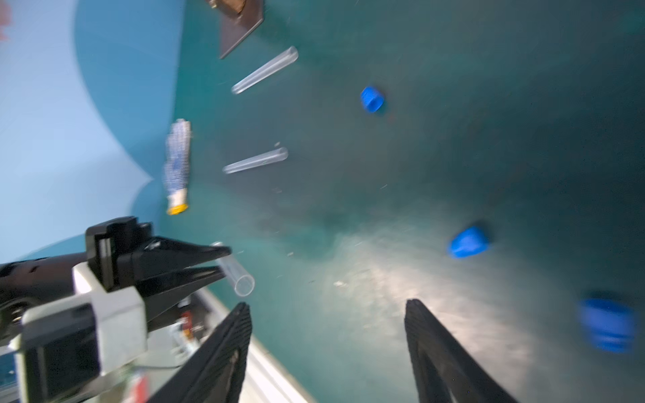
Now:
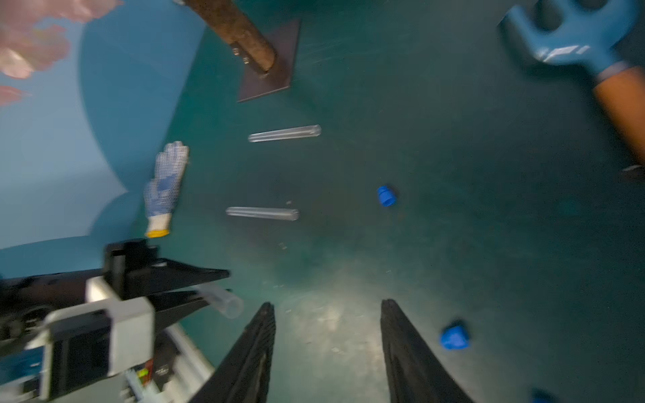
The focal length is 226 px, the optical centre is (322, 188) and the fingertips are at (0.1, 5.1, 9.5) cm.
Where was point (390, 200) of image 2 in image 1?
[377, 100]
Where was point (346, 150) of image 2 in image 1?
[325, 64]
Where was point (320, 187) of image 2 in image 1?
[305, 115]
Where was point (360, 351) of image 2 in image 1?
[363, 280]
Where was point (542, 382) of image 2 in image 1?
[599, 279]
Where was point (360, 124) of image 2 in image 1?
[336, 28]
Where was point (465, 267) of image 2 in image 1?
[476, 156]
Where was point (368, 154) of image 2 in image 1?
[348, 59]
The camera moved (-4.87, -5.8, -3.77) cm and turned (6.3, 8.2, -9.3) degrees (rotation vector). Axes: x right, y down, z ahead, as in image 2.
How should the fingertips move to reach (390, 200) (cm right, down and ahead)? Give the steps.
In image 1: (377, 100)
Lens distortion: small, but non-square pixels can throw off triangulation
Depth ≈ 26.6 cm
Right of the camera = (x - centre x) * depth / focal length = (390 - 322) * 26.6 / 226 = 8.0 cm
Down from the camera = (y - centre y) * depth / focal length = (200 - 188) * 26.6 / 226 = 1.4 cm
From the fingertips = (right, down, depth) - fingertips = (8.0, 1.4, 26.6) - (0.1, 5.1, 9.5) = (7.9, -3.7, 17.1) cm
Would closing now pinch that exact spot? no
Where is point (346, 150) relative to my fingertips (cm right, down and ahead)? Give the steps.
In image 1: (325, 64)
Lens distortion: small, but non-square pixels can throw off triangulation
Depth ≈ 31.9 cm
Right of the camera ≈ 3.4 cm
Down from the camera ≈ -5.0 cm
From the fingertips = (right, down, depth) - fingertips = (3.4, -5.0, 31.9) - (0.1, 5.1, 9.5) = (3.3, -10.1, 22.4) cm
Would closing now pinch that exact spot? no
